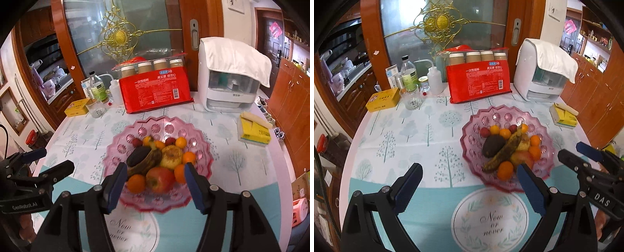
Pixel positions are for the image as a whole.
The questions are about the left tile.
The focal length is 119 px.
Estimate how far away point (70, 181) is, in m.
0.32
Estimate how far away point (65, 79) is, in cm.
118.8
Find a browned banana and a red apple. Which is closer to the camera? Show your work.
Browned banana: pixel (147, 164), depth: about 27.3 cm
Red apple: pixel (159, 179), depth: about 23.7 cm
Depths: 23.7 < 27.3
Closer to the camera: red apple
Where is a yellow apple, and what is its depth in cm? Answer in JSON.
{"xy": [172, 156], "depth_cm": 28.6}
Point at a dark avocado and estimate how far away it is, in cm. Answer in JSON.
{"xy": [138, 155], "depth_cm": 30.6}
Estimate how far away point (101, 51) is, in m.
0.49
